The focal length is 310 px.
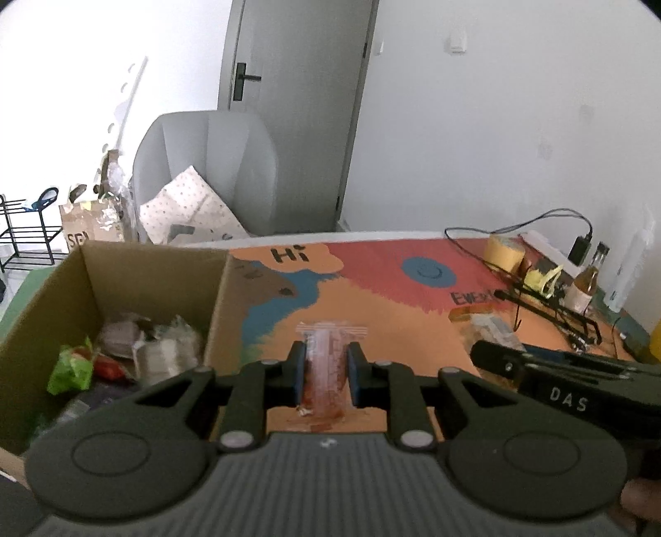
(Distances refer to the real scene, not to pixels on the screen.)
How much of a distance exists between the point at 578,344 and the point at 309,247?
465 millimetres

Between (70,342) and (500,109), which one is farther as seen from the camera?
(500,109)

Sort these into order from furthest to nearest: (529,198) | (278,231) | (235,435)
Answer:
(278,231) > (529,198) > (235,435)

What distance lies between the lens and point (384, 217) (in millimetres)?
1661

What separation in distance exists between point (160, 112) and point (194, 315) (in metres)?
1.661

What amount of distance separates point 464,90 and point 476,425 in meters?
1.316

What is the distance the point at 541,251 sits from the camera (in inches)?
26.11

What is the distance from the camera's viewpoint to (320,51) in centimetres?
148.8

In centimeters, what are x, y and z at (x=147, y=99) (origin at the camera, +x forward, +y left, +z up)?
(128.7, 99.6, 98.2)

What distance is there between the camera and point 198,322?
0.275 metres

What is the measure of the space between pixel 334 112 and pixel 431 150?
0.817 m

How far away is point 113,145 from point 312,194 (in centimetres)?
132.2

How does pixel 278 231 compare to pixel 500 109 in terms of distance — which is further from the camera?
pixel 278 231

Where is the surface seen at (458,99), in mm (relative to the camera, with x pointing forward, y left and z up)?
(1022, -536, 722)

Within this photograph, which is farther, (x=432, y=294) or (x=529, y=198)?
(x=529, y=198)

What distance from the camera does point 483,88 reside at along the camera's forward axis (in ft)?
2.920

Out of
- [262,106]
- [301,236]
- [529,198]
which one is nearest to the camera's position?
[301,236]

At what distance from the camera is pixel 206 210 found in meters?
0.892

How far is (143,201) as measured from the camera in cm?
79.1

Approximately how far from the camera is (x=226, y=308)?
20.2 cm

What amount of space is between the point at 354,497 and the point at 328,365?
0.318 ft

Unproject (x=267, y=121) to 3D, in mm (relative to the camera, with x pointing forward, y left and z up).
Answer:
(1649, 358, 923)

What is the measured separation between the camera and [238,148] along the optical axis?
91.3 cm
